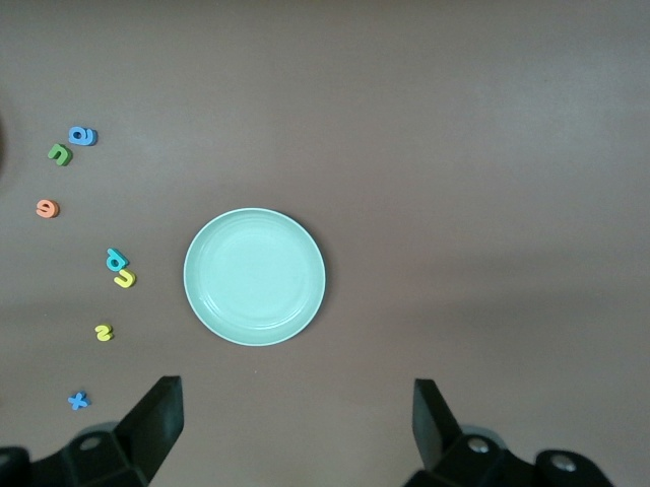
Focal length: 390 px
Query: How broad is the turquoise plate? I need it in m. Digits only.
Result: 0.199
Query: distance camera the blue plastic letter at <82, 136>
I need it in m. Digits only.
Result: 0.537
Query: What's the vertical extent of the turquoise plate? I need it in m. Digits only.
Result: 0.019
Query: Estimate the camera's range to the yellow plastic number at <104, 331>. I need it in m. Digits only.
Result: 0.584
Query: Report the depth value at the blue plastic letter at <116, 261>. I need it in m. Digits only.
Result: 0.573
